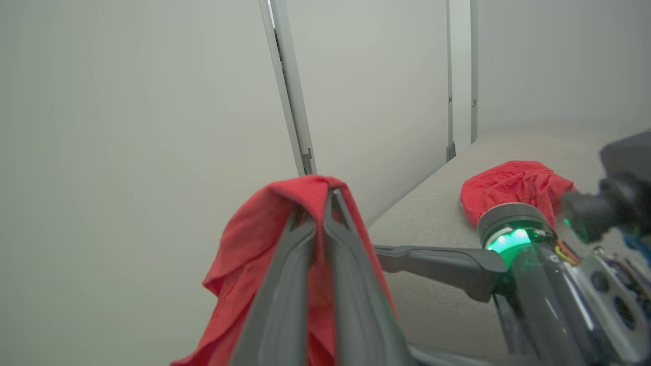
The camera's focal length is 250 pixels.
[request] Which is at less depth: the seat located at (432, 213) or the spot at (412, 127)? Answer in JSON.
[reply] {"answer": "seat located at (432, 213)"}
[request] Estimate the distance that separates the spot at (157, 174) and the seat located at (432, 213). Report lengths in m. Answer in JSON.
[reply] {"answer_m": 0.589}
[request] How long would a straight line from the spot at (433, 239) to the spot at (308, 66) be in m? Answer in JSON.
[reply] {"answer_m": 0.565}
